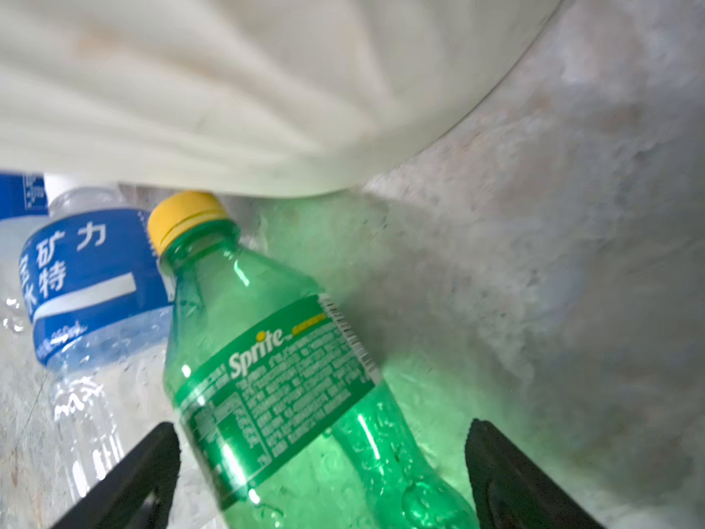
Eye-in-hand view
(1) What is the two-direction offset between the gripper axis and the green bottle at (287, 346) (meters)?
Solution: 0.007 meters left, 0.023 meters up
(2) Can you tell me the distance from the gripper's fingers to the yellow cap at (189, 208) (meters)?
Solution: 0.083 meters
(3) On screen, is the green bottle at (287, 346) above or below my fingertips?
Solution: above
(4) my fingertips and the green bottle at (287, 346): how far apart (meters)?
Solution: 0.026 meters
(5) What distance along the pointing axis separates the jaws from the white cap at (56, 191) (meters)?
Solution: 0.092 meters
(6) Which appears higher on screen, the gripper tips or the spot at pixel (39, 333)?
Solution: the spot at pixel (39, 333)
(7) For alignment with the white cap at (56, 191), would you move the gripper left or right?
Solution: left
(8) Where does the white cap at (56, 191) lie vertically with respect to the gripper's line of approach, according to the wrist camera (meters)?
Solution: 0.037 meters up
